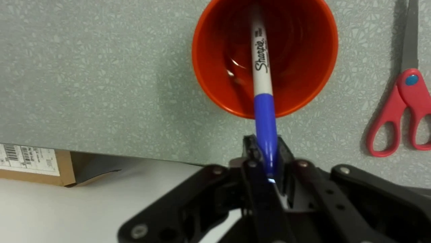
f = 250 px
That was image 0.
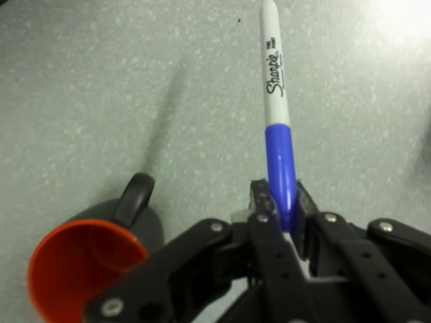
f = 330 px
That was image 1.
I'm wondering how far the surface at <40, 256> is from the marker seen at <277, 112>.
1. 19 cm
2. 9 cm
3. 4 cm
1
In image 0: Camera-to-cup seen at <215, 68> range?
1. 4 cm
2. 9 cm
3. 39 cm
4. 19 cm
4
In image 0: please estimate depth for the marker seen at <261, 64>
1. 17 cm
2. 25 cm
1
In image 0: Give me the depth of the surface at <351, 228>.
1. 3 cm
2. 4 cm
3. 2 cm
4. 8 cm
4
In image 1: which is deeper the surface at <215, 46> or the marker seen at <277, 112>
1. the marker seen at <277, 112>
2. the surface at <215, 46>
2
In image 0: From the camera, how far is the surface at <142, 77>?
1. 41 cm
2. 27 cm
2
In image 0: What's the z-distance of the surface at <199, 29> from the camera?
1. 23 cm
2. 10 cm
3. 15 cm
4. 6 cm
3
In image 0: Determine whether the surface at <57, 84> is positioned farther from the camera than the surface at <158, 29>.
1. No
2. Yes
2
